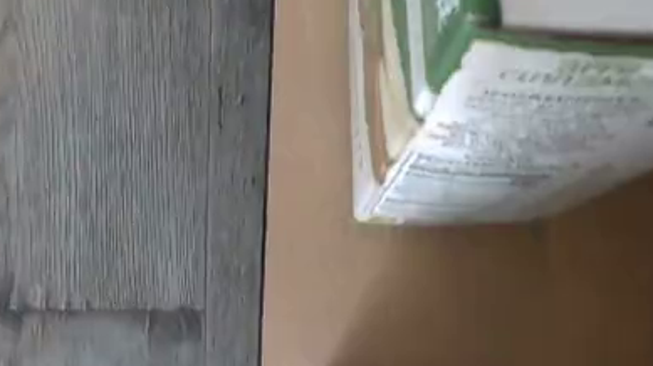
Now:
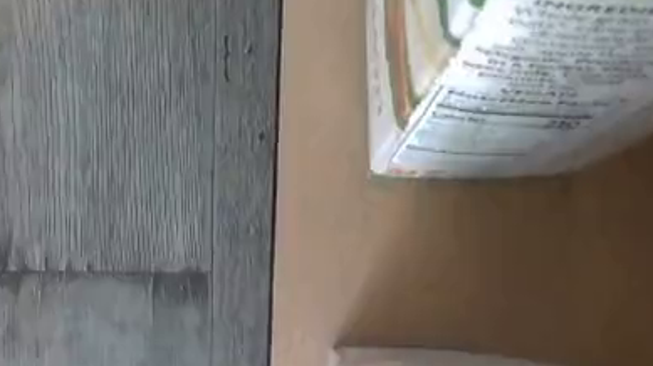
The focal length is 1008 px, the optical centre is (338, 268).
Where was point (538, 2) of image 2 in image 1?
[486, 92]
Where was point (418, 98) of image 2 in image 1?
[392, 159]
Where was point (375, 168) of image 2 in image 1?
[358, 216]
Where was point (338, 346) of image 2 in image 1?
out of view
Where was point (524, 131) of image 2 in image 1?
[490, 188]
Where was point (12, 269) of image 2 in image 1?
[14, 308]
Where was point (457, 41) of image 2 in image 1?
[421, 118]
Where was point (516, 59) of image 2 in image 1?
[474, 133]
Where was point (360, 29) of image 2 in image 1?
[344, 85]
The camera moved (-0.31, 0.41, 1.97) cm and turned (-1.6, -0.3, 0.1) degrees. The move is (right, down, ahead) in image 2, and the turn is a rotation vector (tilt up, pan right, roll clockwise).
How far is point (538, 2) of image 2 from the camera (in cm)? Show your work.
Match in image 1: (486, 92)
Lens distortion: small
Without the rotation = (486, 92) rotated by (1.6, 0.3, -0.1) degrees = (492, 62)
Parallax in y = 62 - 2 = 60 px
Pixels from centre = 62 - 268 = -206 px
Depth = (focal length × move down - pixels from centre × move ahead) / parallax = (1008 × 0.41 - (-206) × 1.97) / 60 = (413.28 - (-405.82)) / 60 = 819.1 / 60 = 13.7 cm
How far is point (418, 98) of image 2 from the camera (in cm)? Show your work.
Match in image 1: (392, 159)
Lens distortion: small
Without the rotation = (392, 159) rotated by (1.6, 0.3, -0.1) degrees = (397, 130)
Parallax in y = 130 - 98 = 32 px
Pixels from centre = 130 - 268 = -138 px
Depth = (focal length × move down - pixels from centre × move ahead) / parallax = (1008 × 0.41 - (-138) × 1.97) / 32 = (413.28 - (-271.86)) / 32 = 685.14 / 32 = 21.4 cm
